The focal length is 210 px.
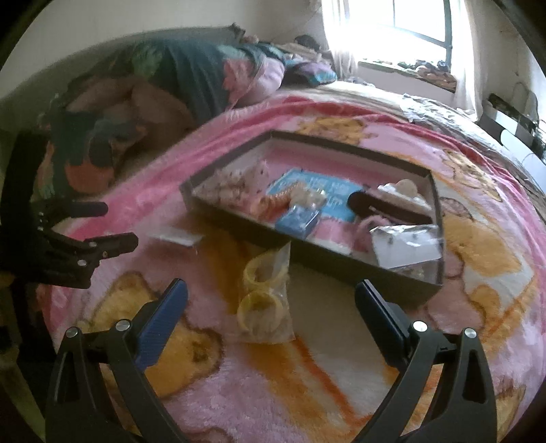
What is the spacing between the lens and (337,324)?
151 millimetres

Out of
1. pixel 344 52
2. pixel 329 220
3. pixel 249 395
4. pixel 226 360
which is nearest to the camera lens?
pixel 249 395

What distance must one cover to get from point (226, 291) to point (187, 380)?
8.8 cm

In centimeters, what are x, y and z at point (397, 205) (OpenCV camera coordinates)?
(14.3, -2.1, 20.6)

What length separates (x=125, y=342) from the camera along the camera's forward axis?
2.09 inches

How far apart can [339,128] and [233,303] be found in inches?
18.23

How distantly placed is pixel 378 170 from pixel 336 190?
10.3 centimetres

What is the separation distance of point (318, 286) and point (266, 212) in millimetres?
102

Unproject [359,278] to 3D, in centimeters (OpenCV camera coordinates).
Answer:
(7.6, 4.7, 16.5)

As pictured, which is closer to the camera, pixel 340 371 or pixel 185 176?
pixel 340 371

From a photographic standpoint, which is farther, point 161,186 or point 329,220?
point 161,186

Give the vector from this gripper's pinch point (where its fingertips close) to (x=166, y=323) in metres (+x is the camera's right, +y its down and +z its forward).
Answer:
(-0.048, 0.009, -0.051)

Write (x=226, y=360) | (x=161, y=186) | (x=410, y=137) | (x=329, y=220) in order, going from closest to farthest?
(x=226, y=360), (x=329, y=220), (x=161, y=186), (x=410, y=137)

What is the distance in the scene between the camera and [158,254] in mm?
212

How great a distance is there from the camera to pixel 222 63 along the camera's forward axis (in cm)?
42.2

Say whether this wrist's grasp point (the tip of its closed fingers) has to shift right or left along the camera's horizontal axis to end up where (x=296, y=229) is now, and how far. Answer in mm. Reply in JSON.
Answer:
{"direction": "right", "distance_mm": 22}

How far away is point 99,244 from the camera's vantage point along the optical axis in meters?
0.123

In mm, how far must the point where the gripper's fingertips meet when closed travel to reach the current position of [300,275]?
65

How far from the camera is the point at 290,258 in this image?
0.197 metres

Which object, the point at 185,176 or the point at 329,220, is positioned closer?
the point at 329,220

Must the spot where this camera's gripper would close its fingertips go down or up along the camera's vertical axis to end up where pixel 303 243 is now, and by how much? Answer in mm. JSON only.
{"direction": "up", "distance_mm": 21}

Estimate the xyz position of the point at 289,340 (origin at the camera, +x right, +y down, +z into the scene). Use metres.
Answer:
(0.014, 0.090, 0.143)

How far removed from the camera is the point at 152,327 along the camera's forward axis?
0.222ft

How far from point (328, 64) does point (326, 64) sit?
2.92 inches

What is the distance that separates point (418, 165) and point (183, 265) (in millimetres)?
358

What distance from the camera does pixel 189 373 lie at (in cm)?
12.0

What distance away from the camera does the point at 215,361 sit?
130mm
